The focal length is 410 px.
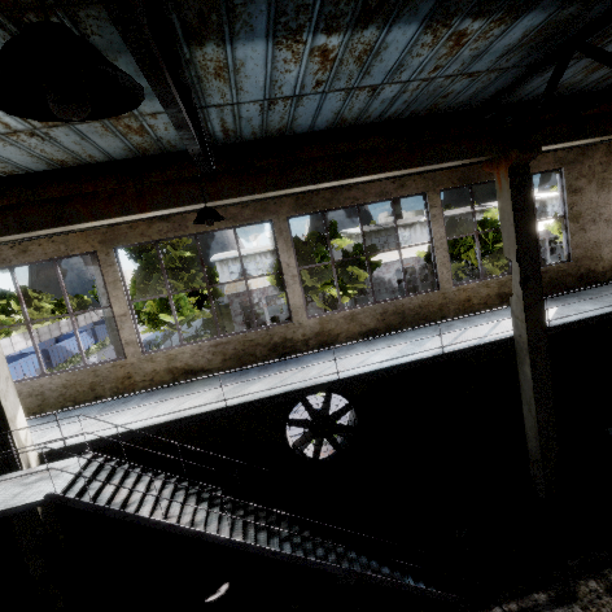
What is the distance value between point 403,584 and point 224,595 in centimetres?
409

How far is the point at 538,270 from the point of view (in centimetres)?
806

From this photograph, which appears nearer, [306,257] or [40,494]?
[40,494]

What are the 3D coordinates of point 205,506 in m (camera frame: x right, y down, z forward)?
(-1.65, 3.35, 6.99)

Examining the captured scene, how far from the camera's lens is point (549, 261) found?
34590 mm

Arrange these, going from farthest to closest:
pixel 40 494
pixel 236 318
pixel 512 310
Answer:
pixel 236 318
pixel 512 310
pixel 40 494

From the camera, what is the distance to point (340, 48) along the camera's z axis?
638 cm

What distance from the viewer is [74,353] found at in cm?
5023

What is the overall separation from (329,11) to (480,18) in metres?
2.52

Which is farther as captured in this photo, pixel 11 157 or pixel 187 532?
pixel 11 157

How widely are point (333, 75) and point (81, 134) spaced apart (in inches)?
186

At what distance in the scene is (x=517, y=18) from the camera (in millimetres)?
6348

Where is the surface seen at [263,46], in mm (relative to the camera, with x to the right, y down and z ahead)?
(-567, -3639, 5950)

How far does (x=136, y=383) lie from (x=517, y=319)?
29.2 feet

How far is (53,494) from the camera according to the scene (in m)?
5.98

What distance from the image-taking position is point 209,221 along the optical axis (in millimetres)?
5640

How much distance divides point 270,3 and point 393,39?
2.28 m

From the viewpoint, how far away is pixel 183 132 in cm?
488

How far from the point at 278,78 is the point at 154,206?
116 inches

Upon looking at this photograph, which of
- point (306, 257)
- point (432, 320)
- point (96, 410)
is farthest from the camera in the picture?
point (306, 257)

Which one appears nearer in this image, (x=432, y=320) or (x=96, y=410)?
(x=96, y=410)

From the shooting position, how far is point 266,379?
9422 millimetres

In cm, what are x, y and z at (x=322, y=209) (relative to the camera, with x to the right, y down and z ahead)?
(44, -241, 1047)
